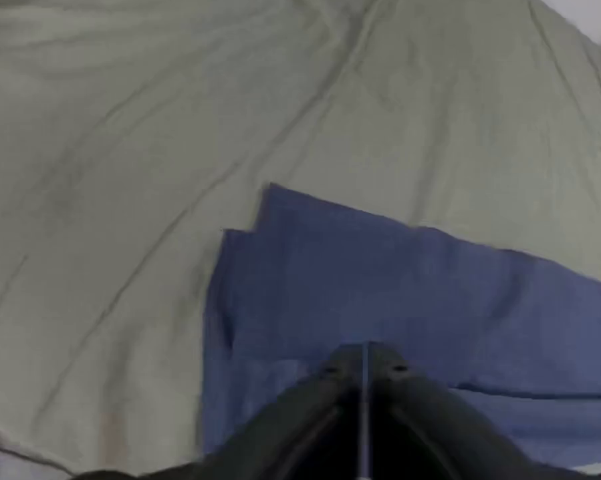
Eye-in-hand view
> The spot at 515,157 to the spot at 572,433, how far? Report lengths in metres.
About 0.275 metres
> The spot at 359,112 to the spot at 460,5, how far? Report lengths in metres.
About 0.413 metres
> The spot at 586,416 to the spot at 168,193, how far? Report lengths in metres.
About 0.346 metres
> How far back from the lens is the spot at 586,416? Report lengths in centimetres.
About 22.6 centimetres
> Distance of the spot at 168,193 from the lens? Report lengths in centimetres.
About 21.5 centimetres
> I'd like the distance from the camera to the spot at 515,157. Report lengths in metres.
About 0.346 metres
